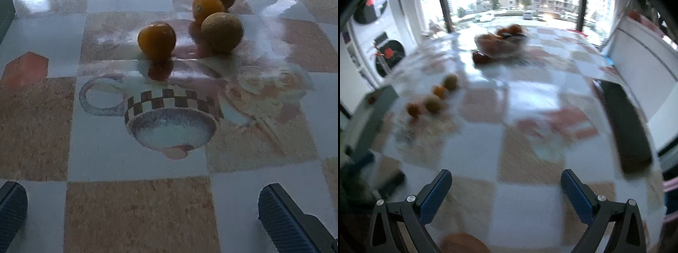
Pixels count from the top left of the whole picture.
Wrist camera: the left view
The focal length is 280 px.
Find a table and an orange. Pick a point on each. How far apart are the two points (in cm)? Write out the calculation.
Table: at (139, 229), depth: about 11.1 cm
Orange: at (157, 39), depth: about 16.1 cm
Offset across the image: about 9.2 cm
Depth offset = 16.1 - 11.1 = 5.0 cm
Straight-line distance = sqrt(offset across the image^2 + depth offset^2) = sqrt(9.2^2 + 5.0^2) = 10.5 cm
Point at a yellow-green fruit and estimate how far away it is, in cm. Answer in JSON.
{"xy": [221, 31], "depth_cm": 16.4}
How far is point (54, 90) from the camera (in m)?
0.155
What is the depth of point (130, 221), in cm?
11.3
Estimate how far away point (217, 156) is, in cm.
13.3
